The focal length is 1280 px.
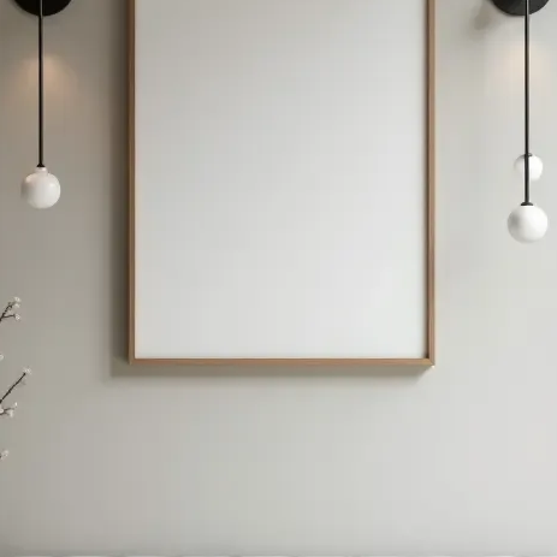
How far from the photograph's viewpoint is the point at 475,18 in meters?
2.96

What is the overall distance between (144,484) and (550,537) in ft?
3.10

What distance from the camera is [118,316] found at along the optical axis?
9.71ft

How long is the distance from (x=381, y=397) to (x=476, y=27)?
884 mm

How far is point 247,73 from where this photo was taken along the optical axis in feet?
9.62

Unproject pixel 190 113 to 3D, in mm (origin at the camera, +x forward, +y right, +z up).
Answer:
(2931, -201, 377)

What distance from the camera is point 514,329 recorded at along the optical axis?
2961 millimetres

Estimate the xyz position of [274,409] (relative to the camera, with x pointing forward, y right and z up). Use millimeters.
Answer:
(2957, -8, -304)

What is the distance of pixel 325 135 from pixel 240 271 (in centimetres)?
37

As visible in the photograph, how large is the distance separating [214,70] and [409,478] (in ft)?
3.41

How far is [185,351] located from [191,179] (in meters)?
0.40

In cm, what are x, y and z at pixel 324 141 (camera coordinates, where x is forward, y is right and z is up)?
(294, 10, 31)

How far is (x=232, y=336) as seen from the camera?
2936mm

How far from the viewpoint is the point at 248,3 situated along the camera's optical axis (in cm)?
294

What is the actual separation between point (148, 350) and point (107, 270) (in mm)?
211

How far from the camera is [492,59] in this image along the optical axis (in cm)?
296

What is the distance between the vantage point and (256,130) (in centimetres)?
293

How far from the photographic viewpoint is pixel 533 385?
296 cm
